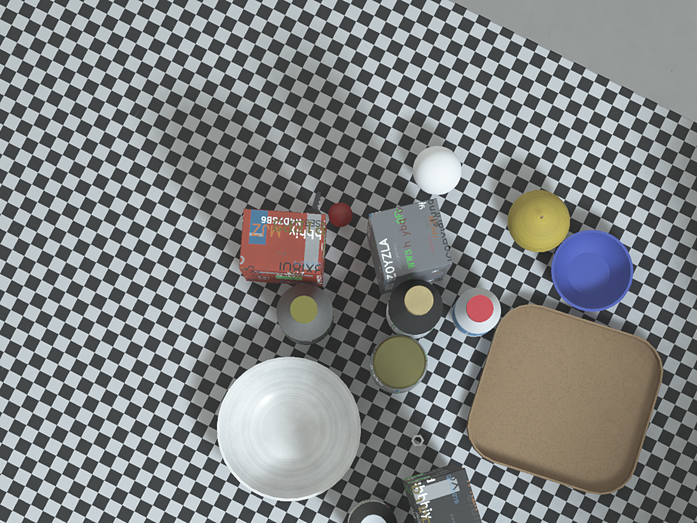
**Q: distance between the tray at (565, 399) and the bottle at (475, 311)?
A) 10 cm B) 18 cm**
B)

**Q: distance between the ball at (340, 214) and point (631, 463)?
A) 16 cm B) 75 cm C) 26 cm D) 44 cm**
D)

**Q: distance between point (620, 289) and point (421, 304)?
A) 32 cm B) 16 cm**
A)

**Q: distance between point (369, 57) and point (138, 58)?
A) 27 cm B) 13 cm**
A)

